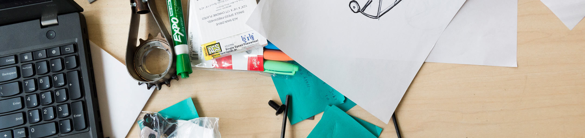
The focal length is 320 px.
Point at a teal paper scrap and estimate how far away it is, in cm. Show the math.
Pixel: (306, 94)
Edge pixels: (274, 85), (350, 107)
Span in the image = sqrt((350 - 274)**2 + (107 - 85)**2) = 79 px
Actual span ~ 10.3 cm
Depth = focal length * actual span / span in the image = 320 * 10.3 / 79 = 41.7 cm
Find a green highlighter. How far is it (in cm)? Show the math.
Pixel: (279, 67)
Edge pixels: (264, 65), (298, 69)
Span in the image = sqrt((298 - 264)**2 + (69 - 65)**2) = 34 px
Actual span ~ 4.3 cm
Depth = focal length * actual span / span in the image = 320 * 4.3 / 34 = 40.5 cm
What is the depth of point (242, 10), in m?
0.396
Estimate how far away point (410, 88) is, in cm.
40.0
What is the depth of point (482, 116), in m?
0.392
